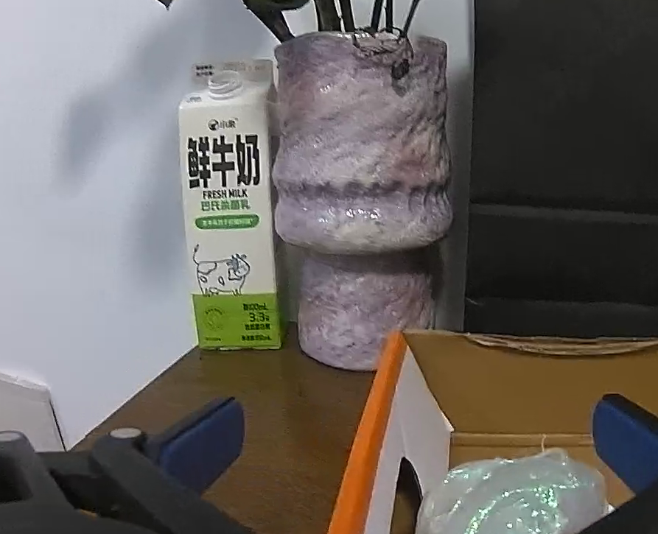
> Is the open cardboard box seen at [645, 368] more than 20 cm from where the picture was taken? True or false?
true
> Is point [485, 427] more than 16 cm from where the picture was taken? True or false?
true
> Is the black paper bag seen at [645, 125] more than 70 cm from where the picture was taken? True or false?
false
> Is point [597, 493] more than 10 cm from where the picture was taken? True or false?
true
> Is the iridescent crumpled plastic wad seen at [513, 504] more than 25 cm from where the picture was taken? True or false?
false
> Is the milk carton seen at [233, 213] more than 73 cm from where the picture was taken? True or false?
false
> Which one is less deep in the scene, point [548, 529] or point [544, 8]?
point [548, 529]
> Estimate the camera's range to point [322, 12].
33.8 cm
